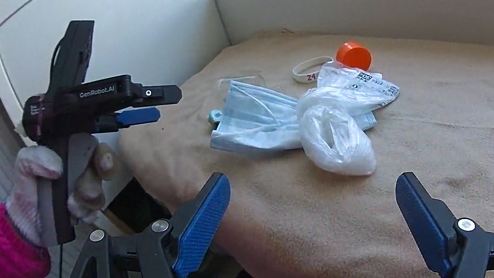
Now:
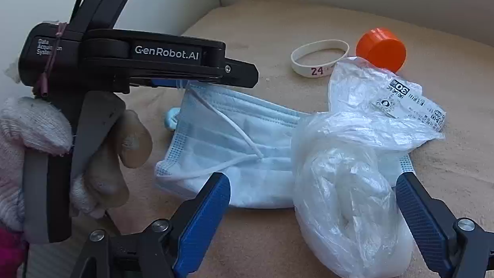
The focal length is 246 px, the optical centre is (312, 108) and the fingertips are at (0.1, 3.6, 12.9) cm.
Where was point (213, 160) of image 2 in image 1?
[249, 127]
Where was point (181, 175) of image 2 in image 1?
[230, 134]
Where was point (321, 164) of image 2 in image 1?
[312, 110]
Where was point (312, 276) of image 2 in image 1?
[315, 180]
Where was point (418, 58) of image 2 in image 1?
[384, 60]
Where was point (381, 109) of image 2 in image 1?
[352, 89]
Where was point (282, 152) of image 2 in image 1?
[292, 122]
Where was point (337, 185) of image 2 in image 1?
[323, 124]
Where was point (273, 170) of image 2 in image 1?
[287, 130]
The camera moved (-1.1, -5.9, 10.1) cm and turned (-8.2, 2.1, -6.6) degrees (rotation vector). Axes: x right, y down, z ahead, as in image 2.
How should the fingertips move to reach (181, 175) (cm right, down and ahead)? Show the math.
Match in image 1: (230, 134)
Lens distortion: too large to triangulate
Estimated depth: about 12.9 cm
Right of the camera: about -7.9 cm
Down from the camera: about 4.0 cm
Offset = (right, down, depth) - fingertips = (-7.9, 4.0, 12.9) - (0.1, 3.6, 12.9) = (-8.0, 0.4, 0.0) cm
Would the fingertips close on that exact spot? no
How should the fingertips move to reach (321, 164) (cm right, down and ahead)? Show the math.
Match in image 1: (312, 110)
Lens distortion: small
Without the rotation = (312, 110) rotated by (8.2, -2.1, 6.6) degrees = (305, 74)
Parallax in y = 74 - 164 = -90 px
Pixels from centre = 74 - 108 = -34 px
Depth = (focal length * move down - pixels from centre * move ahead) / parallax = (246 * (-5.9) - (-34) * 10.1) / (-90) = (-1451.4 - (-343.4)) / (-90) = -1108 / (-90) = 12.3 cm
Right of the camera = (x - centre x) * depth / focal length = (321 - 312) * 12.3 / 246 = 0.5 cm
Down from the camera = (y - centre y) * depth / focal length = (164 - 108) * 12.3 / 246 = 2.8 cm
Offset = (right, down, depth) - fingertips = (0.5, 2.8, 12.3) - (0.1, 3.6, 12.9) = (0.4, -0.8, -0.6) cm
Would the fingertips close on that exact spot? yes
